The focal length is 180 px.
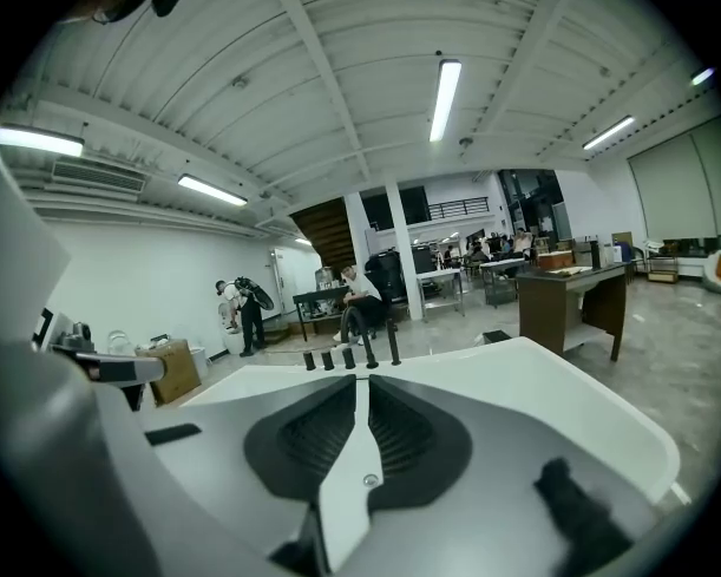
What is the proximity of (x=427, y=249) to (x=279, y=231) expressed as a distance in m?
3.77

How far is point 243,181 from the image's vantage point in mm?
2235

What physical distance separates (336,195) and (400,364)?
3.54 meters

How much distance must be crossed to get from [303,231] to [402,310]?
3.27 metres

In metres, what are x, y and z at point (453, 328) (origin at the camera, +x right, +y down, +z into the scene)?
(1.376, 0.595, 2.427)

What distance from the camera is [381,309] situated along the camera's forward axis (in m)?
2.84

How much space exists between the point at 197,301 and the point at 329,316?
8.704 feet

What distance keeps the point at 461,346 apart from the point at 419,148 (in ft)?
10.42

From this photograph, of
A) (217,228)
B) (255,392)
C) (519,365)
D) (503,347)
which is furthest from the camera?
(217,228)

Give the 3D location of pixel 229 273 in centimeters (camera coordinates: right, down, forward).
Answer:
(-302.5, -35.3, 358.3)

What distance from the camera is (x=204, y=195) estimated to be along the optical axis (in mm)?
2371

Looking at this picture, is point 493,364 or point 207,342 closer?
point 493,364

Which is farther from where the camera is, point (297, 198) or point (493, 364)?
point (297, 198)

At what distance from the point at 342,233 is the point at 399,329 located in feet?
9.91

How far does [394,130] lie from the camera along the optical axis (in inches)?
81.30

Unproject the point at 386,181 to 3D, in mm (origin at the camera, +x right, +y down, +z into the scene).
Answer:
(498, -2072, 3115)

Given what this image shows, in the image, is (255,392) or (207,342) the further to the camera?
(207,342)

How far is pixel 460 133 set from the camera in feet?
6.91

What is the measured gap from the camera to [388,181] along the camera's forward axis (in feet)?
10.19

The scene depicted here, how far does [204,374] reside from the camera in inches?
82.77

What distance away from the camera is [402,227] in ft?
10.31

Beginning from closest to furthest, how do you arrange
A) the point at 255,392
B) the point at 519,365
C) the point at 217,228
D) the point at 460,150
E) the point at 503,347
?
the point at 519,365 → the point at 503,347 → the point at 255,392 → the point at 460,150 → the point at 217,228

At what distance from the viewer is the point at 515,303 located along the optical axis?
2.68 meters
